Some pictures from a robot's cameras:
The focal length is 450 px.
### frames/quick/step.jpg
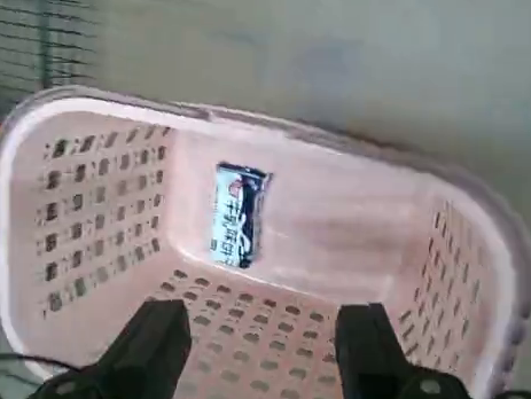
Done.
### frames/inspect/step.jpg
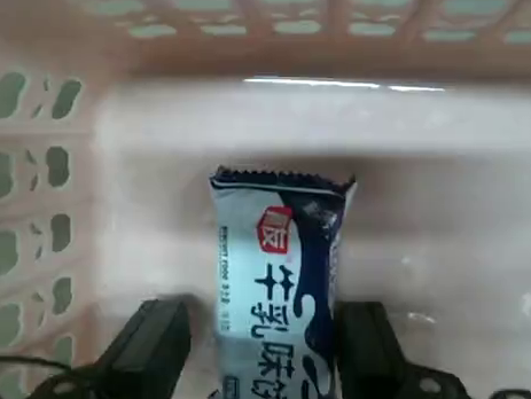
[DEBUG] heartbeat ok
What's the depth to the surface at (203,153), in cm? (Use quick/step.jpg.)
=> Looks like 40.5 cm.
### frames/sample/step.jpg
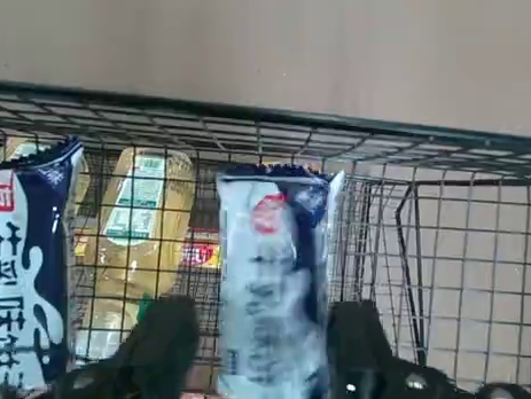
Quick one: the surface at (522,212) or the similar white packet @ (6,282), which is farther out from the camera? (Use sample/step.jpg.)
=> The surface at (522,212) sits farther back.
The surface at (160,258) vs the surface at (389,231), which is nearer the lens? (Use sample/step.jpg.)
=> Looks like the surface at (160,258).
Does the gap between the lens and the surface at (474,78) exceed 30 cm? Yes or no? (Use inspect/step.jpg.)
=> No
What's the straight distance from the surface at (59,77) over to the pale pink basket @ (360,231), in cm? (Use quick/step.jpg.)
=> Just about 32.1 cm.
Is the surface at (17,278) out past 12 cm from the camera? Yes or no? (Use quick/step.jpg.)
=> Yes
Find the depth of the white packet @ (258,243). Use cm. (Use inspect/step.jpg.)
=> 14.2 cm.
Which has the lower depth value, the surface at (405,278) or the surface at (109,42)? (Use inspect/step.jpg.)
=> The closer one is the surface at (109,42).
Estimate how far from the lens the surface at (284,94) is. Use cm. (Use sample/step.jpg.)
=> The surface at (284,94) sits about 52.5 cm away.
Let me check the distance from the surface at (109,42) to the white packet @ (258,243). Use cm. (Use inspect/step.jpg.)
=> Best guess: 7.7 cm.
